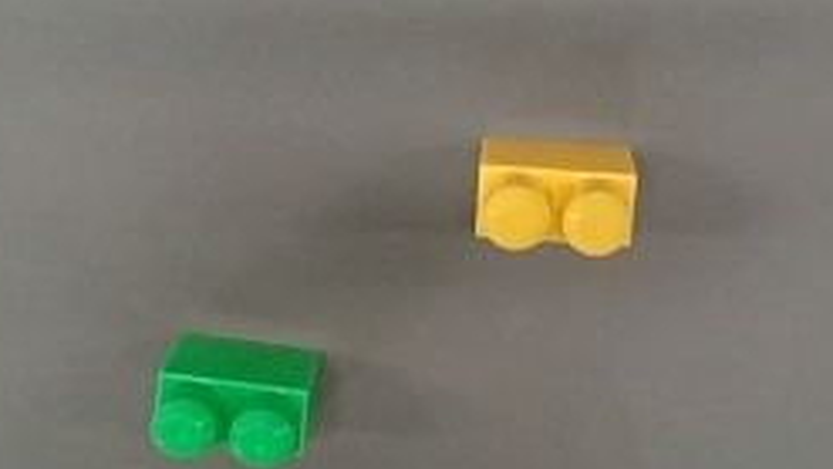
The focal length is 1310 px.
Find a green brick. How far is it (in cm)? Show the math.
Location: (237, 399)
Edge pixels: (156, 392), (310, 412)
Apparent span = sqrt((310 - 156)^2 + (412 - 392)^2) = 155 px
Physical span: about 6.4 cm
Distance from the camera = focal length * physical span / apparent span = 1310 * 6.4 / 155 = 54.1 cm
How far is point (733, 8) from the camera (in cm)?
53.9
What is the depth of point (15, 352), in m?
0.58
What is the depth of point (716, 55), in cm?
54.4
